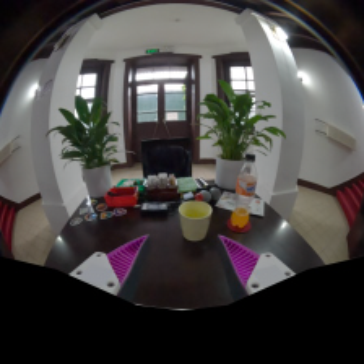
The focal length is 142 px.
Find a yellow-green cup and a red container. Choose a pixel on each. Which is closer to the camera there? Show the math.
Yellow-green cup: at (195, 220), depth ≈ 29.6 cm
Red container: at (120, 197), depth ≈ 47.1 cm
Compare the depths: 29.6 < 47.1
Closer: yellow-green cup
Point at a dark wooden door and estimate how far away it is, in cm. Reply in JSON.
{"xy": [163, 98], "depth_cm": 312.8}
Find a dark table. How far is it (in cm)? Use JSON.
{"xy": [179, 280], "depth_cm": 22.5}
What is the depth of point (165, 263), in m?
0.264
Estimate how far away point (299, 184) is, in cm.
216.2
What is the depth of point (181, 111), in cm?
333.8
